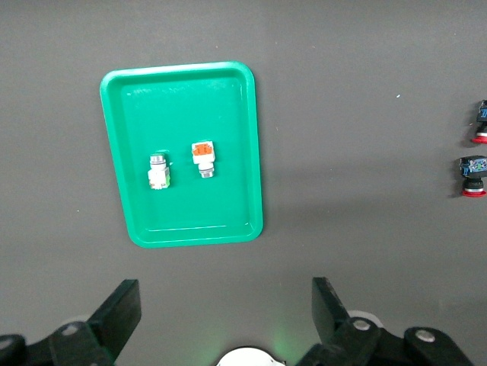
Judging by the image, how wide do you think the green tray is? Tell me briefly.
About 26.3 centimeters across.
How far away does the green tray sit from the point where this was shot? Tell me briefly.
Maybe 53.3 centimeters.
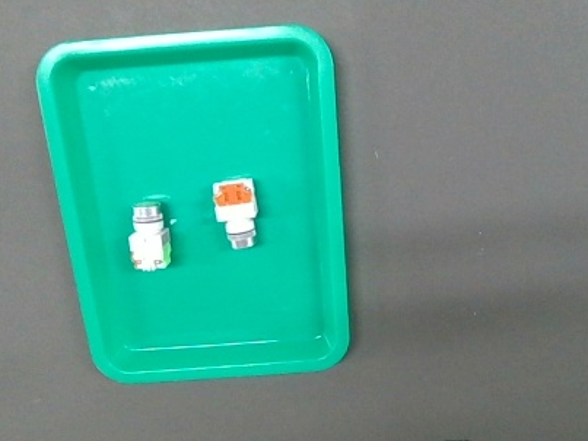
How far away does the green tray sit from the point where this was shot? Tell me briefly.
Maybe 53.3 centimeters.
